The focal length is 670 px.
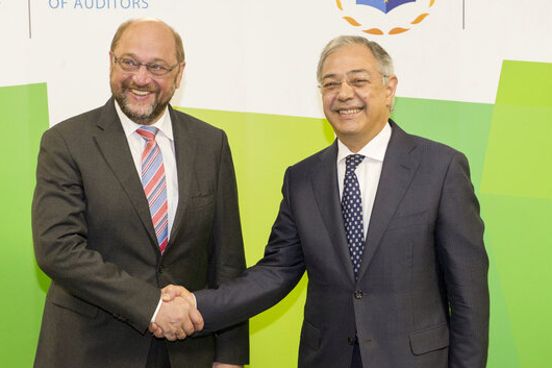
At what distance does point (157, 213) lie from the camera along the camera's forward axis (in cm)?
241

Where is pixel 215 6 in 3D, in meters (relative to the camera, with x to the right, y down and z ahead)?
(-0.32, -0.92, 3.47)

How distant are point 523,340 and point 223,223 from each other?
1.74m

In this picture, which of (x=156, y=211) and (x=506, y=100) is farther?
(x=506, y=100)

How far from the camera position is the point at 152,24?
8.23 ft

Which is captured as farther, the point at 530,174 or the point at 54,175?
the point at 530,174

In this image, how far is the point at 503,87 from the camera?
3.33 metres

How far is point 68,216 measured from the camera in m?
2.28

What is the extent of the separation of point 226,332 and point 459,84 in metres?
1.71

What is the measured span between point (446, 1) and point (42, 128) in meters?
2.12

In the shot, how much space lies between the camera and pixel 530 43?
3.32m

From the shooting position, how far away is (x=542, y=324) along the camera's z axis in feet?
11.0

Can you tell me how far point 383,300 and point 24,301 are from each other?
2061 mm

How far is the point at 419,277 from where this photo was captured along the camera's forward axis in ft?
7.22

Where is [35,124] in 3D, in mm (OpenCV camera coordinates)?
(-1218, -301, 3348)

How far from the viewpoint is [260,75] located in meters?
3.51

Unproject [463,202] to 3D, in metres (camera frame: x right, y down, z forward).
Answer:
(0.61, 0.06, 2.19)

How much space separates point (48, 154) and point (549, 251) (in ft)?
7.85

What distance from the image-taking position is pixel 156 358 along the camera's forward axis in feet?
7.90

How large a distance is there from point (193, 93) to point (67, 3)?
2.54ft
